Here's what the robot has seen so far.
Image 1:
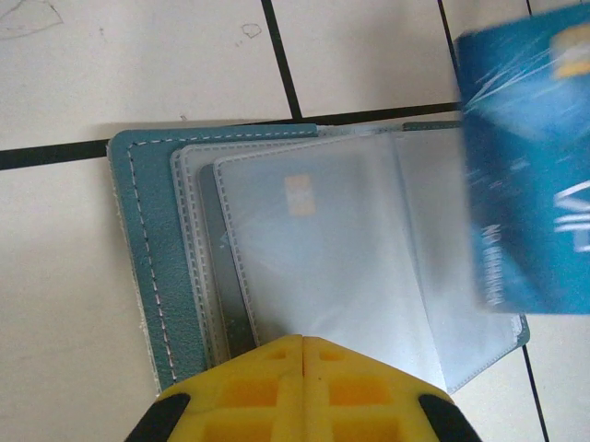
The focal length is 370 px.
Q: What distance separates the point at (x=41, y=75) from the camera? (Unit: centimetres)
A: 7.8cm
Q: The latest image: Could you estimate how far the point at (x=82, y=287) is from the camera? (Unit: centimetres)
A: 7.8cm
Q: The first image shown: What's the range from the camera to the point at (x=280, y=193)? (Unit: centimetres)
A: 9.7cm
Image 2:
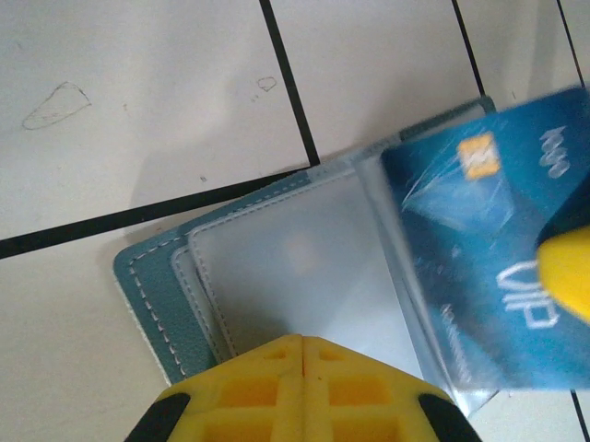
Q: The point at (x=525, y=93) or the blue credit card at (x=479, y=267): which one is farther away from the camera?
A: the point at (x=525, y=93)
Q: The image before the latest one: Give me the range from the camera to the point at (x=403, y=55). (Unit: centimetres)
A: 14.8cm
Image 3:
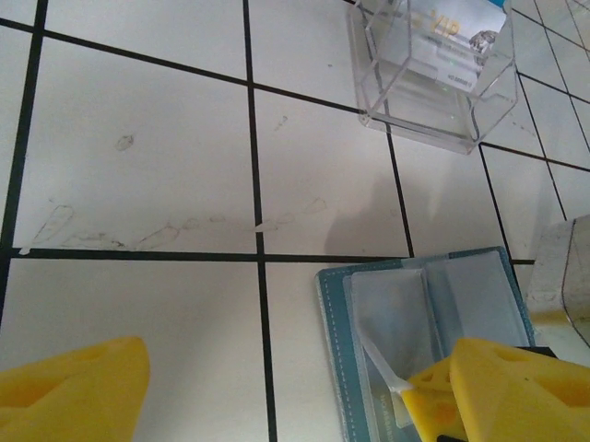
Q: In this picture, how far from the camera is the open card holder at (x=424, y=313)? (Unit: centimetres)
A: 20.0cm
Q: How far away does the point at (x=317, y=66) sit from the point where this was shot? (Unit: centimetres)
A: 23.5cm
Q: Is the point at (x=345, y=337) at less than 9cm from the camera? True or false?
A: false
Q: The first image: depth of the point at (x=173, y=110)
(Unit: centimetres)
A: 9.3cm
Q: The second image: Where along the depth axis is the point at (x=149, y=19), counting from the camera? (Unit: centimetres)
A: 9.7cm
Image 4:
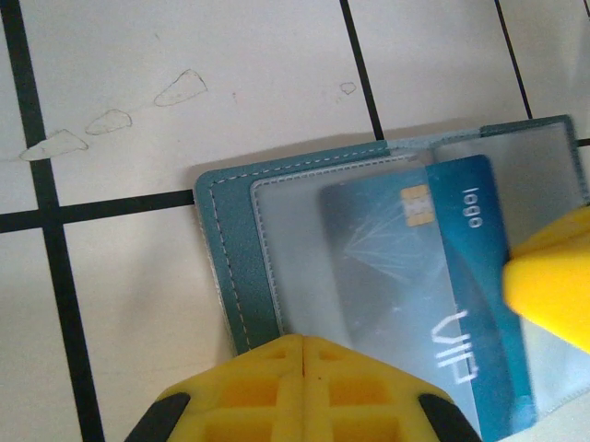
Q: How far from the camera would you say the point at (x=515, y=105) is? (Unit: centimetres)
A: 17.1cm
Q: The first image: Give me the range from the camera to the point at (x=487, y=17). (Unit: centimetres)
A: 19.2cm
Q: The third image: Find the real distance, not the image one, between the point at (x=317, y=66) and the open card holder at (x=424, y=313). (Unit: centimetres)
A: 16.5cm
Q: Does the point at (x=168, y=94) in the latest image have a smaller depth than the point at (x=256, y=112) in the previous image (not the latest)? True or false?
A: true
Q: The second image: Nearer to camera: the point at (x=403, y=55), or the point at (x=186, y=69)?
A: the point at (x=186, y=69)
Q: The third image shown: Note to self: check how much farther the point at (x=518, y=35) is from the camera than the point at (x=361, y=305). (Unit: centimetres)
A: 21.7cm
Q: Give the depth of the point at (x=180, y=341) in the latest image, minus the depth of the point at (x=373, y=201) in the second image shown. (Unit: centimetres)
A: -2.8cm
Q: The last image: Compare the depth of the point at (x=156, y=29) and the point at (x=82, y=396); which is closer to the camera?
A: the point at (x=82, y=396)
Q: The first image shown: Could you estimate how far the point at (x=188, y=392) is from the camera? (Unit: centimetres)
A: 6.5cm
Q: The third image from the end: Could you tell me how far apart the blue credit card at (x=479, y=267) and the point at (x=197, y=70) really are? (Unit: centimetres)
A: 9.8cm
